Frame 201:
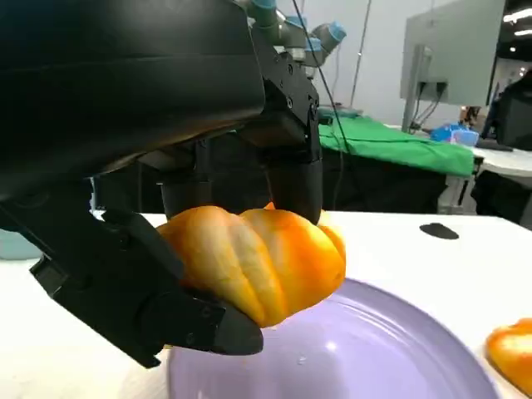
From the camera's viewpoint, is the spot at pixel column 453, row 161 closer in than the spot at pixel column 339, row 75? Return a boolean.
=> True
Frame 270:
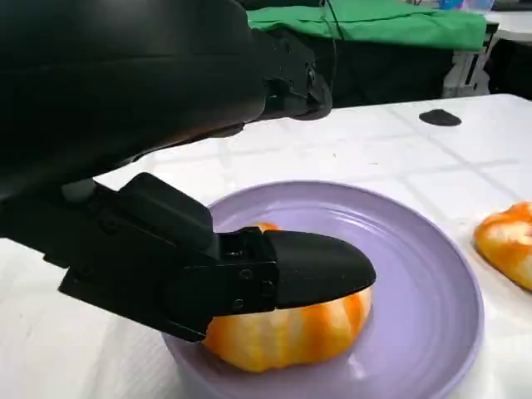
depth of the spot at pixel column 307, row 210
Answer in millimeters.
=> The depth is 288 millimeters.
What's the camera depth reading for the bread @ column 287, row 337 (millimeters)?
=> Roughly 167 millimeters from the viewpoint.
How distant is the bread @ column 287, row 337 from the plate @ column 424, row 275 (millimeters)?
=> Somewhere around 122 millimeters.
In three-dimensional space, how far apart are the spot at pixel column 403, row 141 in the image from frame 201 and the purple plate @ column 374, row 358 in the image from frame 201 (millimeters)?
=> approx 711 millimeters
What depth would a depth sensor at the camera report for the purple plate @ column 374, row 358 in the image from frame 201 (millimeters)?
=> That's 246 millimeters.
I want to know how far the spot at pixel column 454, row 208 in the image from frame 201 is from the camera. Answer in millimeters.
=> About 863 millimeters.
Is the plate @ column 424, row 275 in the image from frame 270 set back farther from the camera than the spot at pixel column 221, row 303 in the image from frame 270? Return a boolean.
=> True
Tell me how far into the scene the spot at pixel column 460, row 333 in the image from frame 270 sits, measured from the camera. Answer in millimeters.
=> Looks like 187 millimeters.
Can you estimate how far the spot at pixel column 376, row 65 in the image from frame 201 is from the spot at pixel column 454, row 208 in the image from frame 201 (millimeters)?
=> Roughly 1455 millimeters.
